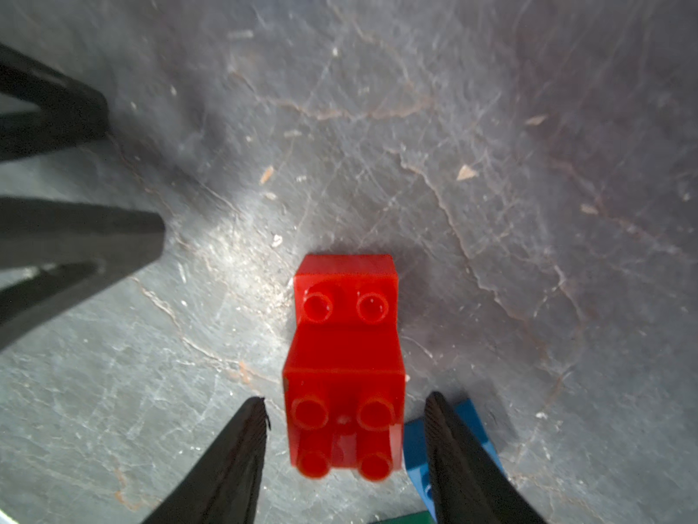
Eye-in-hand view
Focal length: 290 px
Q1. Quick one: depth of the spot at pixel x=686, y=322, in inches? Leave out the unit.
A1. 4.3

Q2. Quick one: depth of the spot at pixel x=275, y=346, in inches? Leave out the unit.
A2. 4.6

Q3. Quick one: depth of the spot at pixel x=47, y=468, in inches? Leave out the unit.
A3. 5.6

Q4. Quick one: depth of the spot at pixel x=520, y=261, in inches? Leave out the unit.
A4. 4.1

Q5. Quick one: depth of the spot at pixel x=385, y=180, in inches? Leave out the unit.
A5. 3.8

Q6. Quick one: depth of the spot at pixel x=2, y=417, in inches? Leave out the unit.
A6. 5.3

